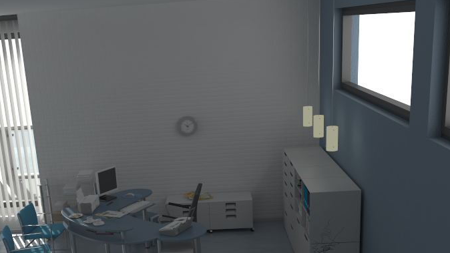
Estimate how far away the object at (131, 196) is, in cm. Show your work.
Opposite edges: (122, 195), (142, 197)
Actual size ≈ 26.2 cm
Apparent size = √((142 − 122)² + (197 − 195)²) = 20 px
Focal length ≈ 590 px
Distance = focal length × actual size / apparent size = 590 × 26.2 / 20 = 772.9 cm
